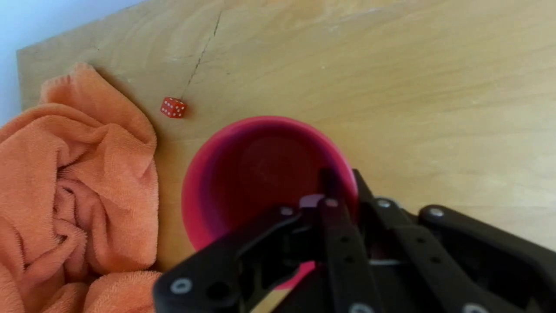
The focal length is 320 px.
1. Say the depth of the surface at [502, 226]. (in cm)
19.9 centimeters
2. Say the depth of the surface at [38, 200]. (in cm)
28.7 centimeters
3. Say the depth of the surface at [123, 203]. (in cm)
30.3 centimeters
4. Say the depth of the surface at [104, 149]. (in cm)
30.9 centimeters
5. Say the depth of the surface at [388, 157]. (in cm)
22.7 centimeters
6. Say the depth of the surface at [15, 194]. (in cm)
28.2 centimeters
